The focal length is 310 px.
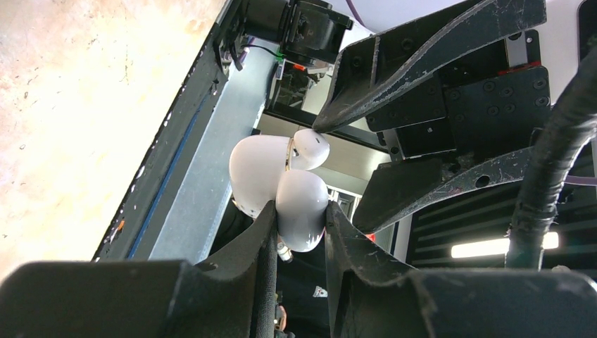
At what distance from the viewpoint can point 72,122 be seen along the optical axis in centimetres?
19.5

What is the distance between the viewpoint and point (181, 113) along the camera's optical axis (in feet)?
1.194

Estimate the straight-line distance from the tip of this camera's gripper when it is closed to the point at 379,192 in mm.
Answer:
53

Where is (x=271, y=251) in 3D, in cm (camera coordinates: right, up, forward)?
(-1.1, -2.7, 10.0)

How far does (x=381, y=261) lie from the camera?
8.2 centimetres

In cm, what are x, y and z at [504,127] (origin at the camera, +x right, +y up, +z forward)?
(11.8, 2.4, 17.7)

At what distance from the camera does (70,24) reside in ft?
0.560

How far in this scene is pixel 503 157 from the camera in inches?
6.72

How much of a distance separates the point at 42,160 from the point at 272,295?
17.1 centimetres

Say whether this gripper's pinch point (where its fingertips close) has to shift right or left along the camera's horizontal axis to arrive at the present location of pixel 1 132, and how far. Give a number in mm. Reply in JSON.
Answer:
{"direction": "left", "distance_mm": 151}

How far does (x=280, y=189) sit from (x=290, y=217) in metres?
0.012

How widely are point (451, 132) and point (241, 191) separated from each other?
14.0cm

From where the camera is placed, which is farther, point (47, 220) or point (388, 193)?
point (47, 220)

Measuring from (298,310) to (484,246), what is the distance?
257.6cm

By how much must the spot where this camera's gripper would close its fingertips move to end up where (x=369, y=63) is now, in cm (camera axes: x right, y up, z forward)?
(3.9, 8.1, 2.9)

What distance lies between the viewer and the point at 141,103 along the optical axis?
0.896 feet

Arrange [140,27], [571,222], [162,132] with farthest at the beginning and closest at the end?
[571,222]
[162,132]
[140,27]

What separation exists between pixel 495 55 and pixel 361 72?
76 millimetres

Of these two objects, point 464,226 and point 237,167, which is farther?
point 464,226

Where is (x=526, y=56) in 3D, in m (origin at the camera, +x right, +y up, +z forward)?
(0.122, 0.062, 0.165)

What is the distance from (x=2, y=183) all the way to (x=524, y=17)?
27.7 centimetres

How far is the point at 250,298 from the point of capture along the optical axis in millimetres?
62

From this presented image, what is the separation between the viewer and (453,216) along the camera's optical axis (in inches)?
144.32

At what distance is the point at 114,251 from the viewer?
304 mm

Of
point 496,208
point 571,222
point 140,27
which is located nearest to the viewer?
point 140,27

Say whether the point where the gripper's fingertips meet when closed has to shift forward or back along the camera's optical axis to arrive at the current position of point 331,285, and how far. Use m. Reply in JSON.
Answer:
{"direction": "back", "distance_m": 0.041}

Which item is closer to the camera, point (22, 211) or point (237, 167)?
point (237, 167)
